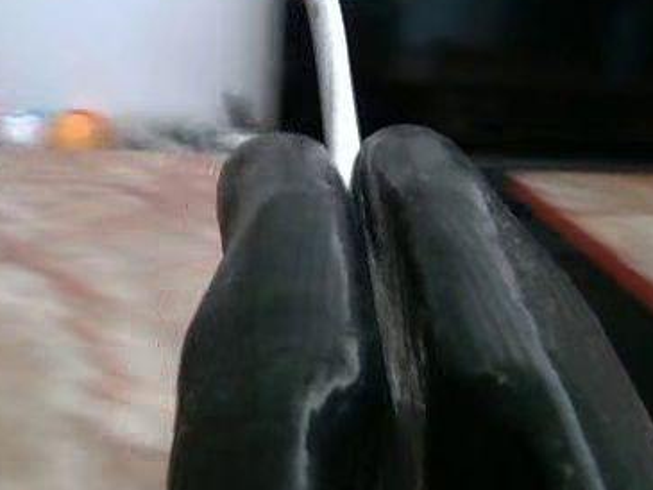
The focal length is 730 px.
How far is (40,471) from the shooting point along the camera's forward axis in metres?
0.319

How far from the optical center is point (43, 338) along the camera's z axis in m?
0.433

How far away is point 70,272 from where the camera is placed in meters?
0.530

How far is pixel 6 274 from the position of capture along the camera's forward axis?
1.696 feet

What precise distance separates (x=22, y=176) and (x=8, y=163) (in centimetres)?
5.7

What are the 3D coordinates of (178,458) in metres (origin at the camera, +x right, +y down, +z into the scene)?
(-0.015, 0.021, 0.069)

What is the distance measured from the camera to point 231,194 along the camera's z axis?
0.087 m

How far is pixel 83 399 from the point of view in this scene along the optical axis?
1.228 feet

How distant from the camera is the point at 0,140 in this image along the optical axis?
4.315 ft

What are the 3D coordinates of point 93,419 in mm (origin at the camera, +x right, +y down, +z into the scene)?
(-119, 89, 360)

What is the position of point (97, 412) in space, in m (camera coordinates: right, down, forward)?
(-0.119, 0.087, 0.365)

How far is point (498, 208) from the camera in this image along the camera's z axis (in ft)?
0.256

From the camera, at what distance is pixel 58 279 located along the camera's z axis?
51.4cm
